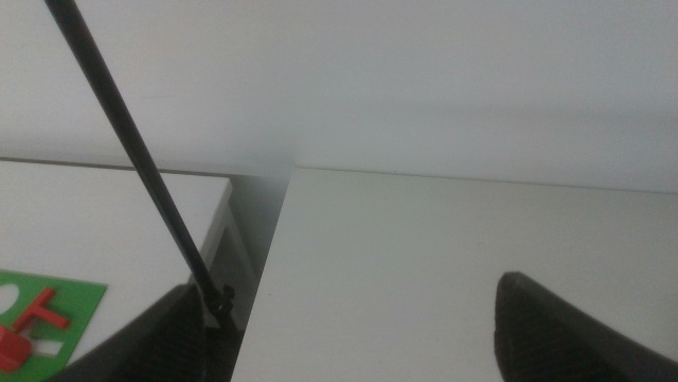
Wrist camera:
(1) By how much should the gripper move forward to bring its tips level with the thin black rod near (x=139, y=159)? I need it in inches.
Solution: 12.2
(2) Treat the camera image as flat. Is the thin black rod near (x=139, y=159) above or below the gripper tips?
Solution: Above.
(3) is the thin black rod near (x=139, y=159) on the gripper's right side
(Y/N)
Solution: N.
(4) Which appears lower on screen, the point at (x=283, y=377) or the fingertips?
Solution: The point at (x=283, y=377).
